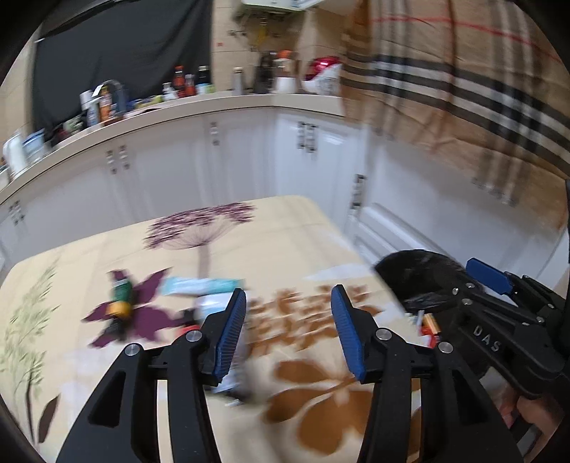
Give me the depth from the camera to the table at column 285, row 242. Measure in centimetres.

26.9cm

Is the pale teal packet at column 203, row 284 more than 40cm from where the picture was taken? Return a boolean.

false

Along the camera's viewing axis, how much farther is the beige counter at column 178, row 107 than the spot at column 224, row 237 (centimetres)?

43.6cm

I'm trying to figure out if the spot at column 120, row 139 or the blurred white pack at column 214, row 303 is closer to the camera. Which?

the blurred white pack at column 214, row 303

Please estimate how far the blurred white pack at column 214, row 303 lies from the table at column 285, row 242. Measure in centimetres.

12.2cm

